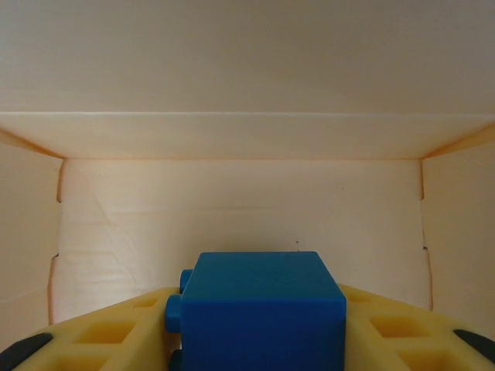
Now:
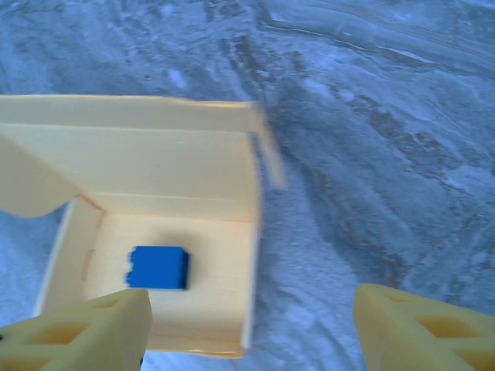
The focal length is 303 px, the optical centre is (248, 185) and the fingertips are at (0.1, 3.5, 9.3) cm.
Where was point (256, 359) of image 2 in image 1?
out of view
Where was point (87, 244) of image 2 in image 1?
[44, 246]
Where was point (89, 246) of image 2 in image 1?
[50, 248]
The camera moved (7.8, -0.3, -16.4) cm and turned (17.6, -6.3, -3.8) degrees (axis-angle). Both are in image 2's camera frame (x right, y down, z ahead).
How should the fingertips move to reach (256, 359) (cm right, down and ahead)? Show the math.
Same point in image 1: out of view, so can't triangulate
Estimated depth ≈ 23.4 cm
Right of the camera = (x - centre x) × depth / focal length = (256 - 248) × 23.4 / 303 = 0.6 cm
Down from the camera = (y - centre y) × depth / focal length = (359 - 185) × 23.4 / 303 = 13.4 cm
Offset = (right, down, depth) - fingertips = (0.6, 13.4, 23.4) - (0.1, 3.5, 9.3) = (0.5, 9.9, 14.1) cm
Is that point where the fingertips would close? no
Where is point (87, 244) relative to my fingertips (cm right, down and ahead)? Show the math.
Same point in image 1: (44, 246)
Lens distortion: small
Corrected for the turn = (44, 246) rotated by (-17.6, 6.3, 3.8) degrees = (64, 330)
Shift in y = 330 - 244 = 86 px
Pixels from centre = 330 - 185 = 145 px
Depth = (focal length × move down - pixels from centre × move ahead) / shift = (303 × (-0.3) - 145 × (-16.4)) / 86 = (-90.9 - (-2378)) / 86 = 2287.1 / 86 = 26.6 cm
Right of the camera ≈ -14.3 cm
Down from the camera ≈ 5.2 cm
Offset = (right, down, depth) - fingertips = (-14.3, 5.2, 26.6) - (0.1, 3.5, 9.3) = (-14.4, 1.7, 17.3) cm
Is that point where the fingertips would close? no
